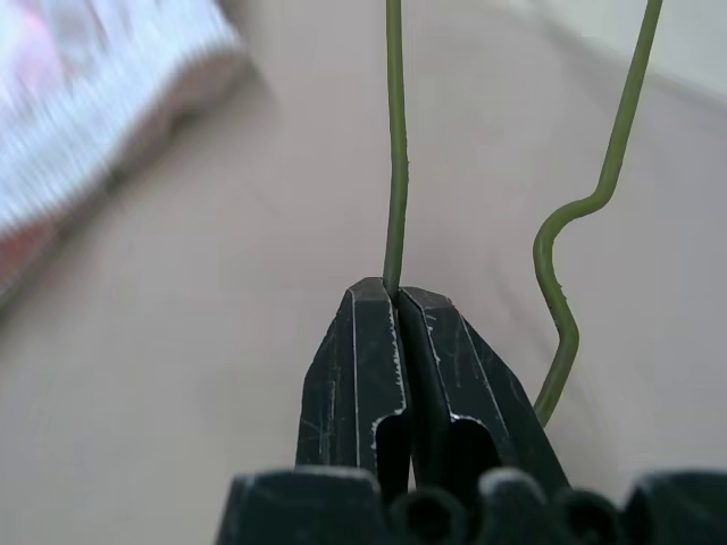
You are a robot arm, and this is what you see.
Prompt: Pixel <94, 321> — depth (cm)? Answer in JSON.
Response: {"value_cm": 14.2}

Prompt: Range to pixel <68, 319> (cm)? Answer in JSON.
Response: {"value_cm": 14.1}

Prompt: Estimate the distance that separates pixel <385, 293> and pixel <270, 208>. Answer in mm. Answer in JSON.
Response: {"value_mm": 90}

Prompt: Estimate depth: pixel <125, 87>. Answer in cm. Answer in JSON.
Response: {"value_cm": 15.9}

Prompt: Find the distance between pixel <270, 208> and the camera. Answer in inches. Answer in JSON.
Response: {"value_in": 6.3}

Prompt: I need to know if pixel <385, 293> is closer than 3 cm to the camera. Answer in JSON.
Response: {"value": false}

